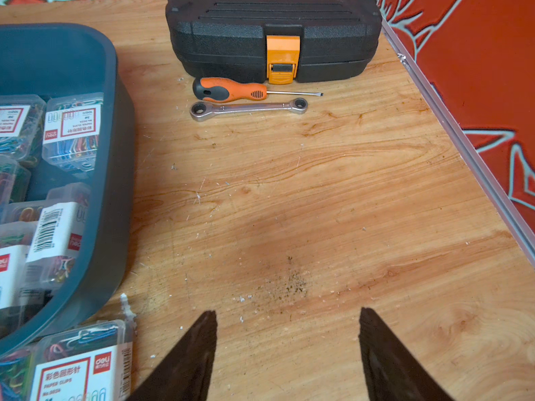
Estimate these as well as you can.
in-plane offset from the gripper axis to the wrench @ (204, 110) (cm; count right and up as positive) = [-10.2, +4.9]
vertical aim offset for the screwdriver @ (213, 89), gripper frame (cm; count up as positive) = +7.0
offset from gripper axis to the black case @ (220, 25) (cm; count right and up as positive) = [-7.3, +12.7]
